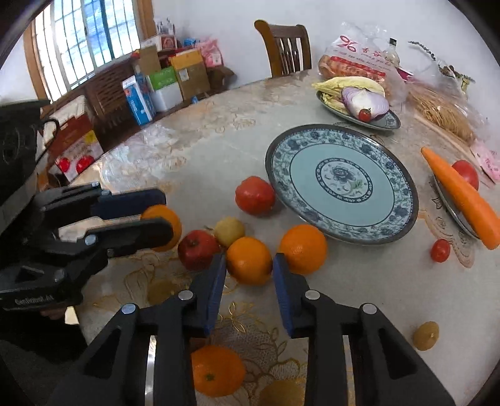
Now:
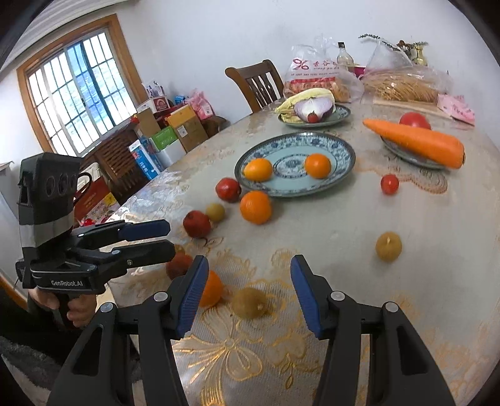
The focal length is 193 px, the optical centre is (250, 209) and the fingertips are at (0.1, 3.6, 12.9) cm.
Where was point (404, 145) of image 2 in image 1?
[457, 201]
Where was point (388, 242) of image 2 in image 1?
[431, 337]
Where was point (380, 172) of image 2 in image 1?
[429, 224]
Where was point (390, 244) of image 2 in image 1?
[431, 340]
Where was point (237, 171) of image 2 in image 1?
[268, 166]
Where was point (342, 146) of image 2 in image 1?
[399, 171]
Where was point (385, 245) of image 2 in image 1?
[426, 340]
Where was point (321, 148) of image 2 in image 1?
[373, 162]
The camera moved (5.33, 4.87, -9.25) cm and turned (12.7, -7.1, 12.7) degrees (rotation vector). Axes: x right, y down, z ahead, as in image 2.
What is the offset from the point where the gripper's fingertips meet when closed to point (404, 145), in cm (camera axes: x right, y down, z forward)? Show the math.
Same point in image 1: (457, 201)
Lens distortion: too large to triangulate
Depth: about 20.2 cm
Right of the camera: about 22.3 cm
Down from the camera: about -9.4 cm
From the fingertips = (right, down, depth) - fingertips = (22.3, -9.4, 20.2) - (0.1, 3.6, 12.9) = (22.2, -13.0, 7.3) cm
Between the fingers? no
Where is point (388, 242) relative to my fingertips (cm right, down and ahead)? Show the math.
Same point in image 1: (431, 337)
Lens distortion: too large to triangulate
Depth: about 12.4 cm
Right of the camera: about 11.1 cm
Down from the camera: about 2.6 cm
From the fingertips = (right, down, depth) - fingertips = (11.1, 2.6, 12.4) - (0.1, 3.6, 12.9) = (11.0, -1.0, -0.5) cm
Between the fingers? no
